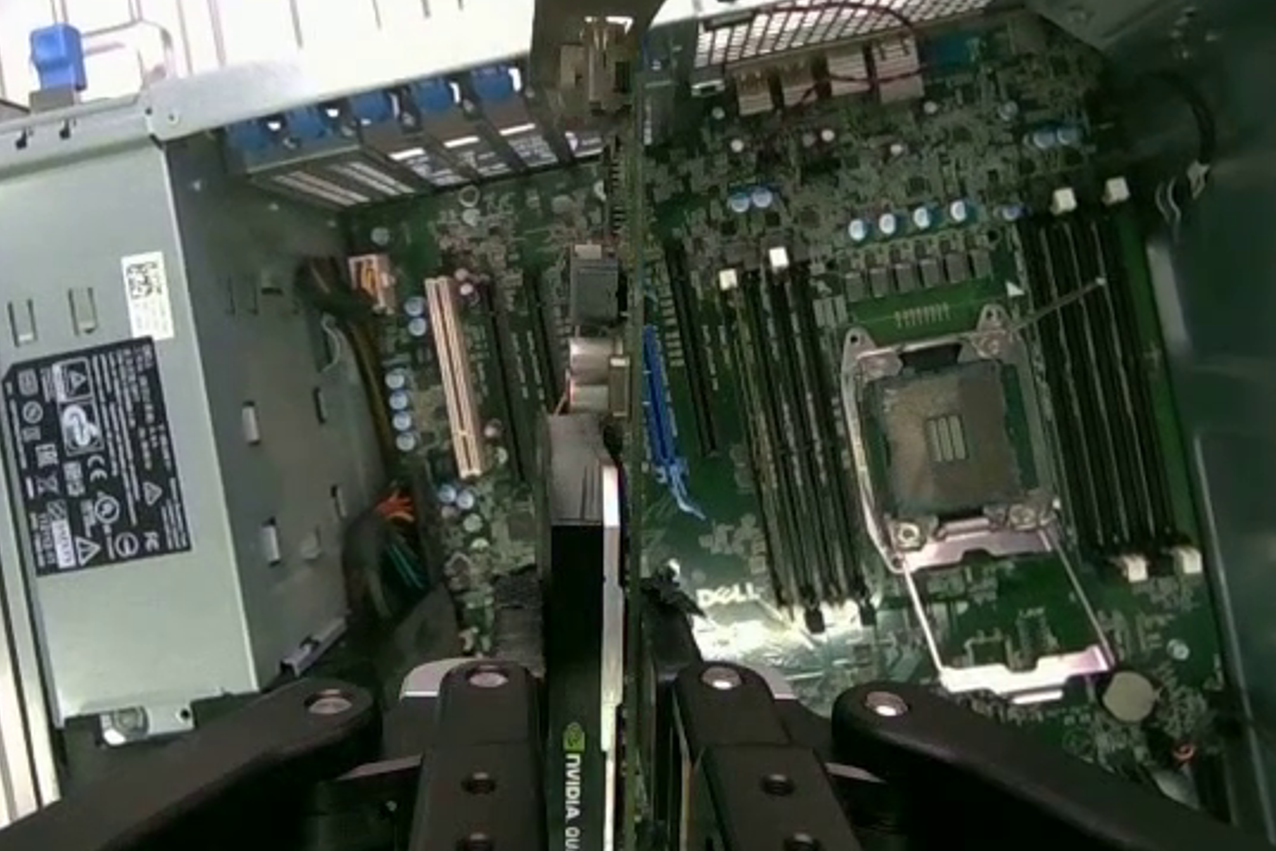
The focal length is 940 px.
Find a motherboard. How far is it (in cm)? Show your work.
Location: (866, 260)
Endpoints: (438, 529), (1167, 386)
Apparent span = sqrt((1167 - 438)^2 + (529 - 386)^2) = 743 px
Physical span: about 30.7 cm
Depth = focal length * physical span / apparent span = 940 * 30.7 / 743 = 38.8 cm
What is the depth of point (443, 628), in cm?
36.9
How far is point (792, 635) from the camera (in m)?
0.391
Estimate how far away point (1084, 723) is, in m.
0.377
